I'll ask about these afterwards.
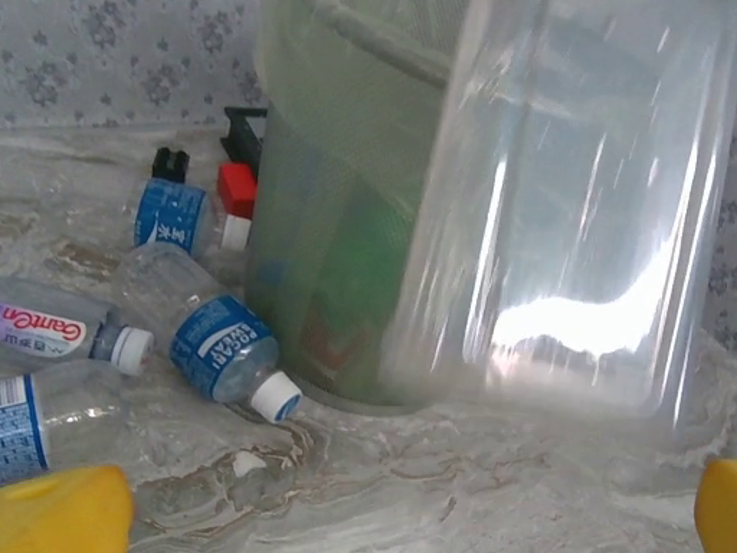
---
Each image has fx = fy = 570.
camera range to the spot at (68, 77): 599 mm.
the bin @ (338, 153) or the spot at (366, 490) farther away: The spot at (366, 490).
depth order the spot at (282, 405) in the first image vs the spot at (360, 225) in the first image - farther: The spot at (282, 405) in the first image.
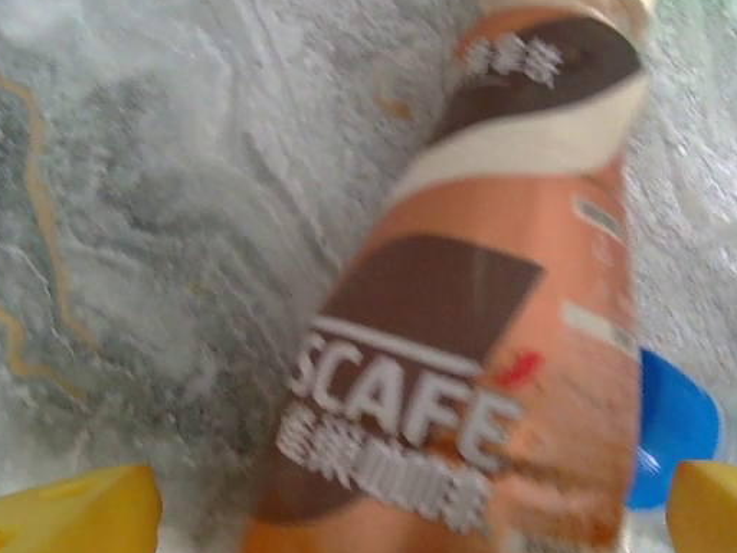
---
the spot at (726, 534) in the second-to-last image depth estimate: 82 mm.
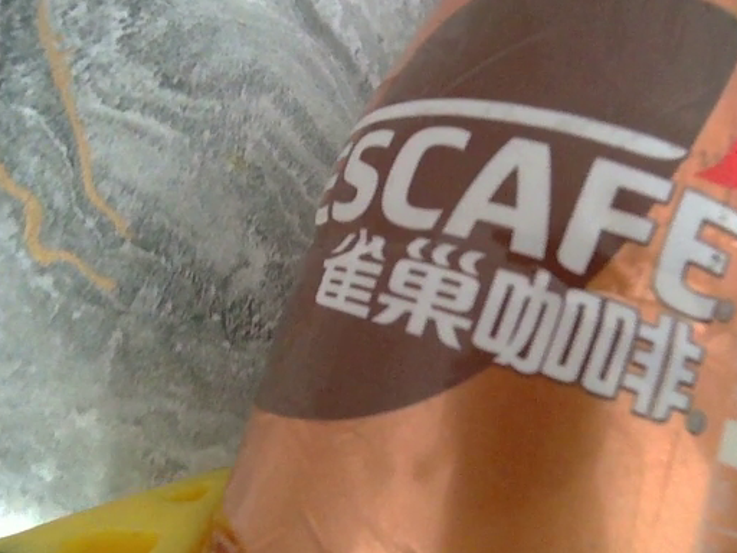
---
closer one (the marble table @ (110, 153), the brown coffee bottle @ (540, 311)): The brown coffee bottle.
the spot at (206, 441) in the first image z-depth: 395 mm.
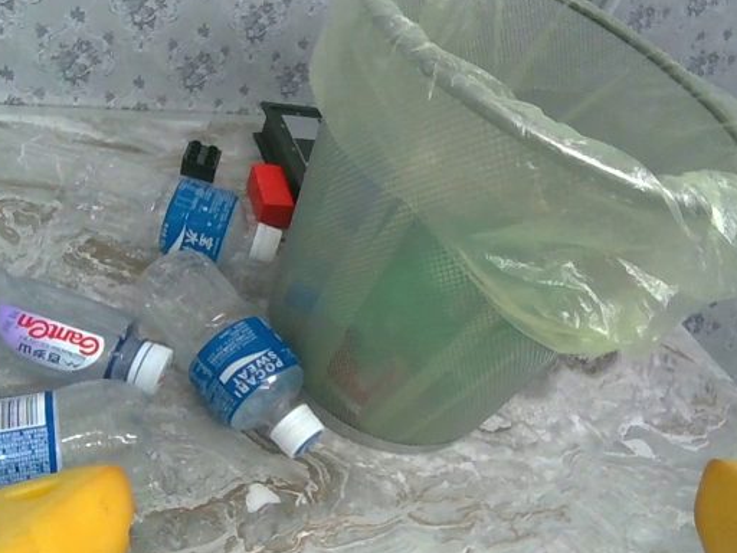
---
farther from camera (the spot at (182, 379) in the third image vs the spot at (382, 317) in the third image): The spot at (182, 379) in the third image.
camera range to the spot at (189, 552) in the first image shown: 340 mm.
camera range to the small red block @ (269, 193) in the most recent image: 534 mm.
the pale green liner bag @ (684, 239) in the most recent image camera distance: 227 mm.
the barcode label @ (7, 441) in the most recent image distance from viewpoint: 288 mm.
